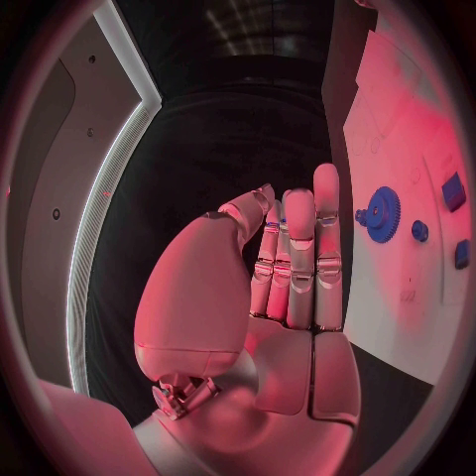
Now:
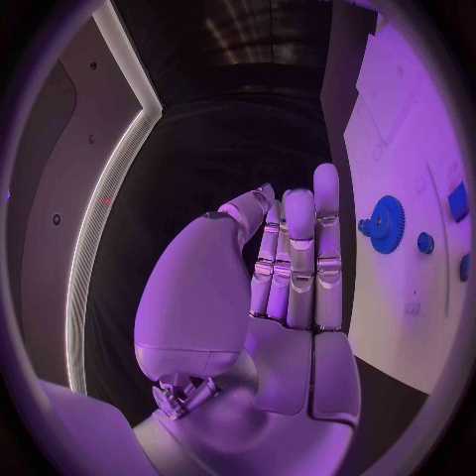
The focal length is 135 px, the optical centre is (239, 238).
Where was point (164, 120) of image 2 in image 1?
[163, 112]
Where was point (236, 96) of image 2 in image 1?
[236, 88]
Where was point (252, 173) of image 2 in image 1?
[252, 164]
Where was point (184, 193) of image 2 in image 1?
[185, 185]
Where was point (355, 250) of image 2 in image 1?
[352, 240]
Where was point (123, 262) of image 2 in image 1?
[124, 254]
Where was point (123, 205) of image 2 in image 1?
[123, 198]
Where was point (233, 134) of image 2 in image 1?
[233, 126]
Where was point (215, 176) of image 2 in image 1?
[215, 167]
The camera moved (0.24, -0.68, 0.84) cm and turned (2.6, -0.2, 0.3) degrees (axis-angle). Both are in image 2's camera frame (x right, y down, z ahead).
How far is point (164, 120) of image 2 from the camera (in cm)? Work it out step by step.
Same point in image 1: (163, 112)
Lens distortion: too large to triangulate
Depth by eye ≈ 117.9 cm
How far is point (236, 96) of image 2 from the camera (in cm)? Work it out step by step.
Same point in image 1: (236, 88)
Lens distortion: too large to triangulate
Depth by eye ≈ 98.0 cm
